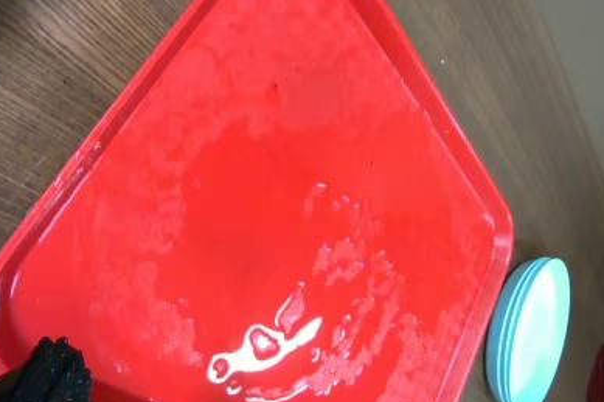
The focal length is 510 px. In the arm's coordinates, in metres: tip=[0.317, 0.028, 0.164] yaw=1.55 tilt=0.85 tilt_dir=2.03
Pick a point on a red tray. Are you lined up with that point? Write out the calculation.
Red tray: at (260, 247)
Where the gripper would land if lowered vertically: (49, 238)
Offset right in the image ≈ 0.114 m
Offset up in the image ≈ -0.021 m
Image right, in the arm's axes = (cos(yaw), sin(yaw)) = (cos(1.55), sin(1.55)) = (0.021, 1.000)
Image up, in the arm's axes = (-sin(yaw), cos(yaw)) = (-1.000, 0.021)
Move = offset right × image right + offset up × image up = 0.114 × (0.021, 1.000) + (-0.021) × (-1.000, 0.021) = (0.023, 0.114) m
Goal = tip + move = (0.317, 0.028) + (0.023, 0.114) = (0.340, 0.142) m
Distance to move = √(0.023² + 0.114²) = 0.116 m
Lined up (within 0.02 m)? 0.116 ≥ 0.02, so no
